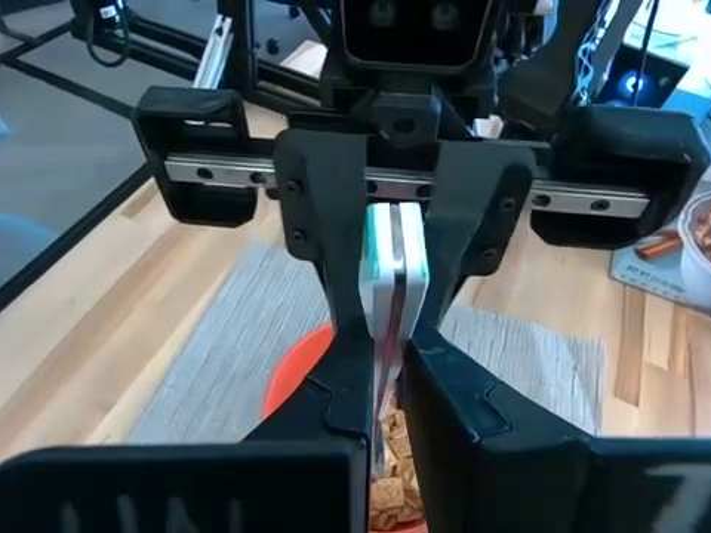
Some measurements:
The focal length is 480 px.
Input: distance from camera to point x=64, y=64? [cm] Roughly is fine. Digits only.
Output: 203
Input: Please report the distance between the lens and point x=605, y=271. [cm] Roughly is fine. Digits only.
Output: 52
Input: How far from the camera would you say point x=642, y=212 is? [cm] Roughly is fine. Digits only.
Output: 17
